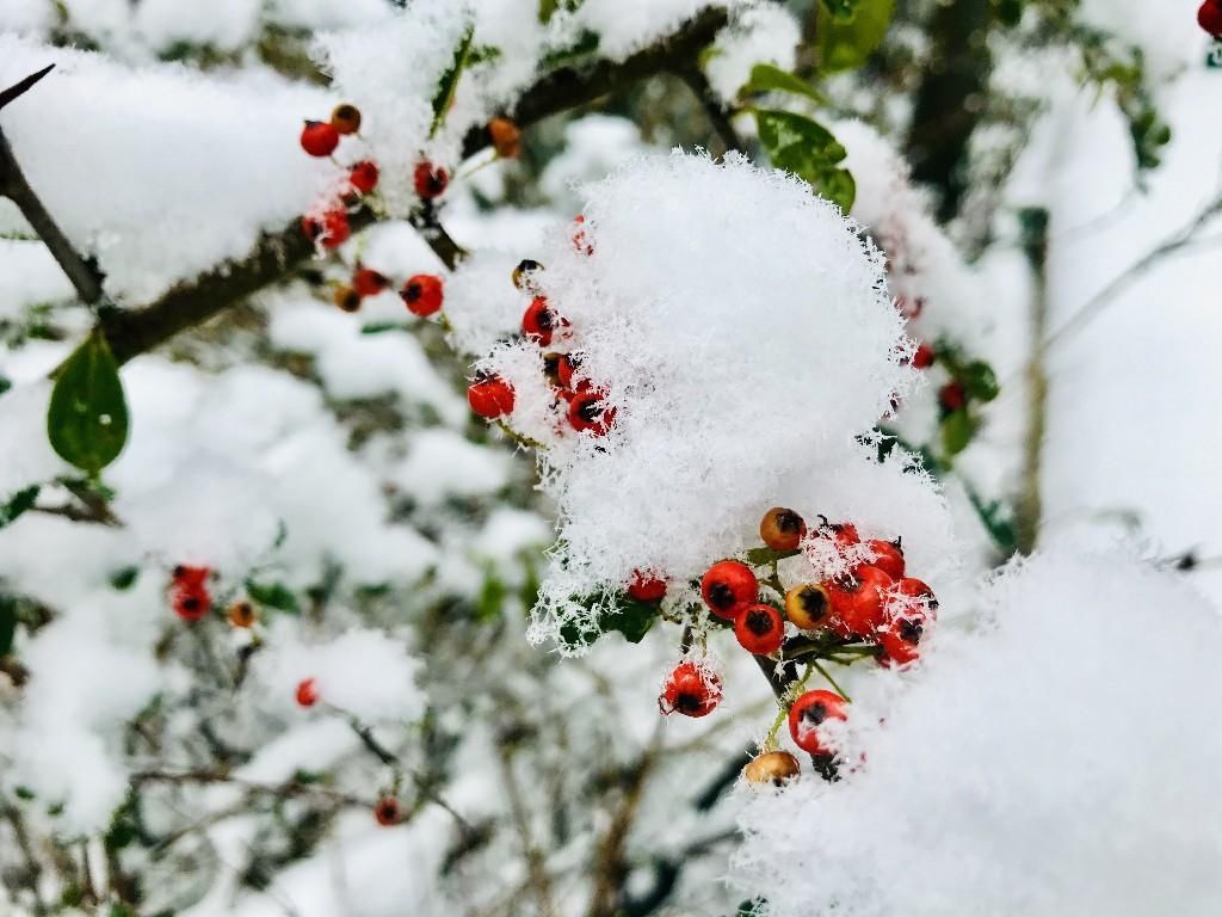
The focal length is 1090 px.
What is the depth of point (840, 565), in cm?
11.3
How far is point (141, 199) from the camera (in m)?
0.18
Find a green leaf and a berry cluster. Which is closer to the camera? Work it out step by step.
Green leaf: pixel (88, 407), depth: about 16.5 cm
Berry cluster: pixel (555, 363), depth: about 12.6 cm
Depths: 12.6 < 16.5
Closer to the camera: berry cluster
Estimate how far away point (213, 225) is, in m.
0.18
